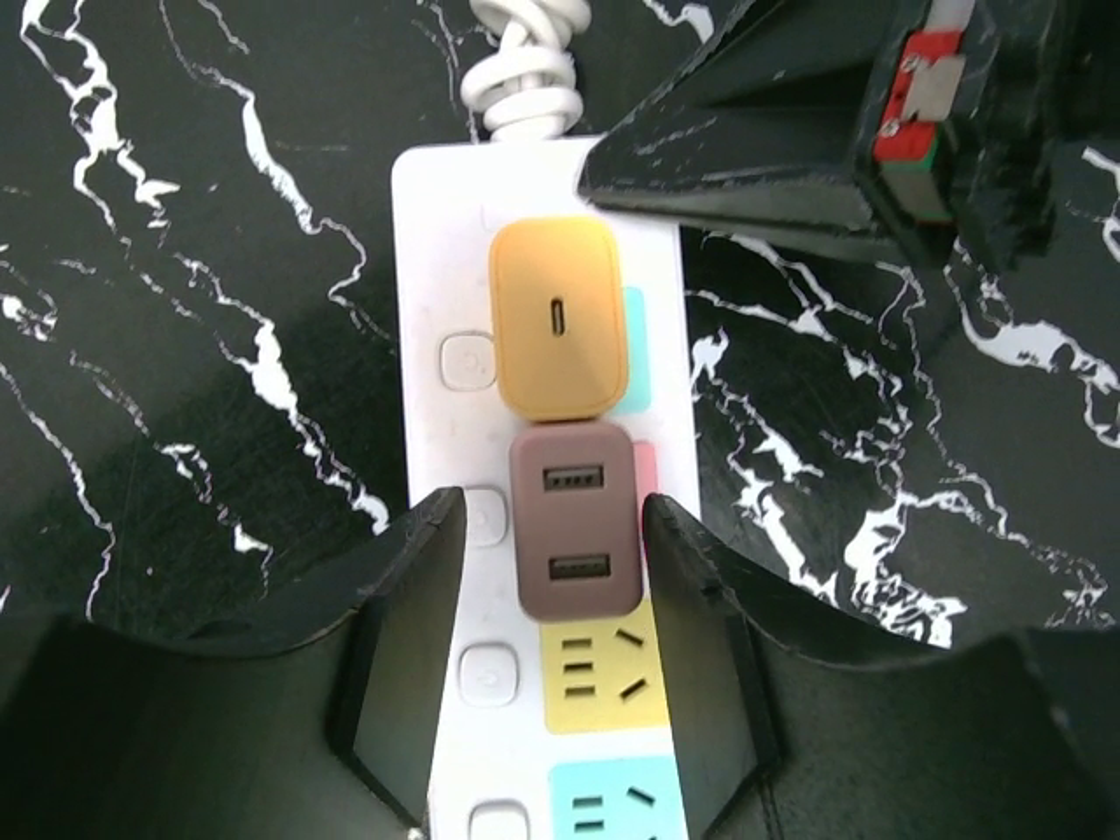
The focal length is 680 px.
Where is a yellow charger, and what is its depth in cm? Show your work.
Pixel: (557, 307)
Edge pixels: (551, 219), (566, 420)
Apparent span = √((566 - 551)² + (420 - 219)²) = 202 px
Physical span ≈ 4.2 cm
Distance from the camera = focal length × physical span / apparent span = 680 × 4.2 / 202 = 14.1 cm
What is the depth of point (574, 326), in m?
0.14
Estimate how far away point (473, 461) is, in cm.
18.1
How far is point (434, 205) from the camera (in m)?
0.18
